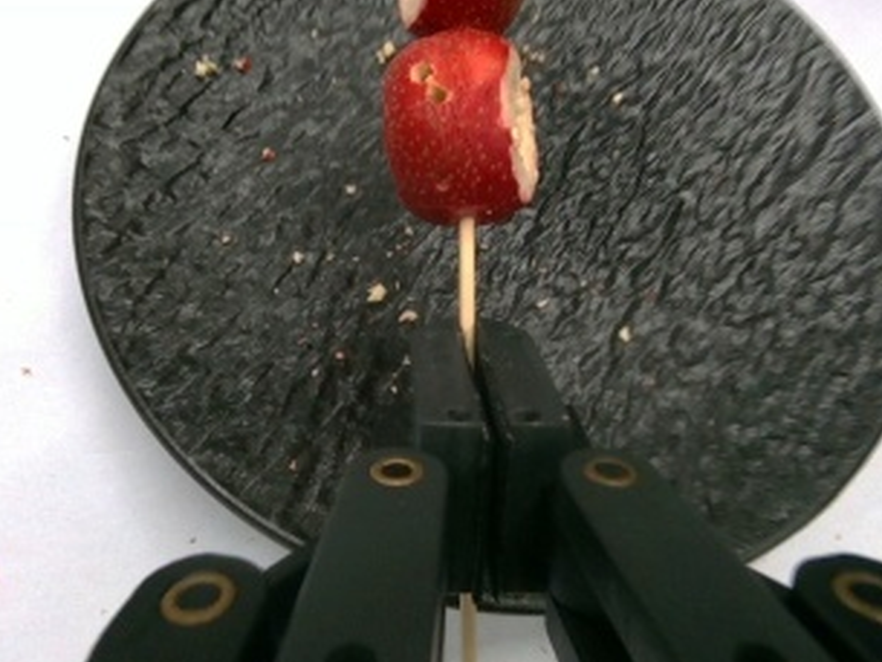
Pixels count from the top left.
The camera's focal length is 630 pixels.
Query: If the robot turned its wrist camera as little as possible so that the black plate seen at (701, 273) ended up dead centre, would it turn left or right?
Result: Right.
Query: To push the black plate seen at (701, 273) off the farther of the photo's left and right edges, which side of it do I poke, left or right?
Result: Right.
